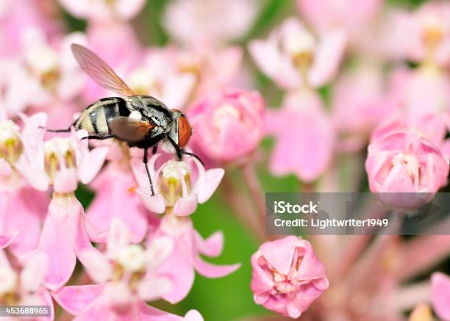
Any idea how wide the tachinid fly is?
0.3 cm.
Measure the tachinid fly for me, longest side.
1.0 cm.
